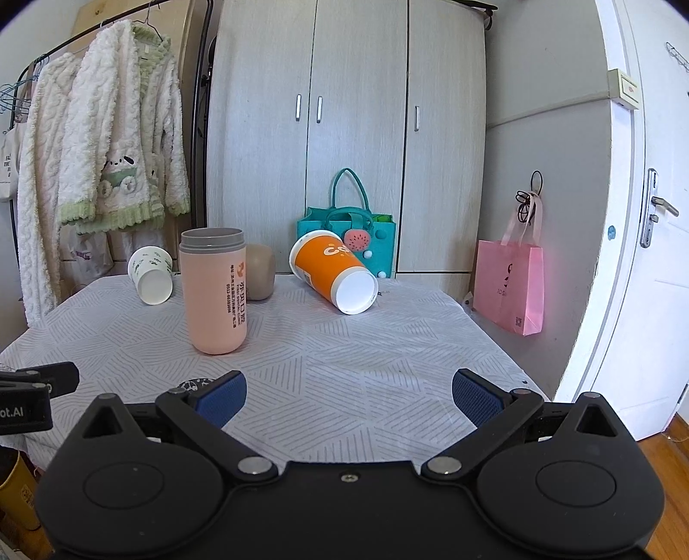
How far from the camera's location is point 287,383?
0.855ft

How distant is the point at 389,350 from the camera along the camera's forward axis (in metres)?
0.326

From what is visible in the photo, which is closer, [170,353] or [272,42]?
[170,353]

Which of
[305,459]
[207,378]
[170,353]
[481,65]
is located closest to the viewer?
[305,459]

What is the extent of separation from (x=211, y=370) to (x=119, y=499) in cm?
24.0

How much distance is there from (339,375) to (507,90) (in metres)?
1.239

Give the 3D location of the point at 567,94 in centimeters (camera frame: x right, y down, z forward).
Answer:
(63.4, -59.2, 61.6)

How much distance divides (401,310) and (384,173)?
81.2 cm

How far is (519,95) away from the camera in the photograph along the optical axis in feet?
2.818

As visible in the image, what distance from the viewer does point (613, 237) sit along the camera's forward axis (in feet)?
1.923

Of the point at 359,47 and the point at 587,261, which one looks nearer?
the point at 587,261

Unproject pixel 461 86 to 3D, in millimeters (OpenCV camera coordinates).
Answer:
(446, -839, 997)

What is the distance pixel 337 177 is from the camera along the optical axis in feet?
3.351

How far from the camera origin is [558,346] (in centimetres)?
76.0

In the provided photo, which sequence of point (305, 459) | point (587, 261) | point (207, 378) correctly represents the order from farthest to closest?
point (587, 261) → point (207, 378) → point (305, 459)

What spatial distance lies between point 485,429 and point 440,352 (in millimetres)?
267

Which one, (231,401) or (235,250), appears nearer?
(231,401)

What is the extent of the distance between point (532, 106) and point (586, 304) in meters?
0.680

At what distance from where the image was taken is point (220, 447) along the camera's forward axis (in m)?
0.061

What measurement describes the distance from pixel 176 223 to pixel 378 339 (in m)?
1.106

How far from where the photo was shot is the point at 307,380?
0.877 feet

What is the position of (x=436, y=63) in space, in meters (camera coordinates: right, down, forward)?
(0.340, -0.908, 0.948)

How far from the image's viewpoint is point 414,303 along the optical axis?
451 mm
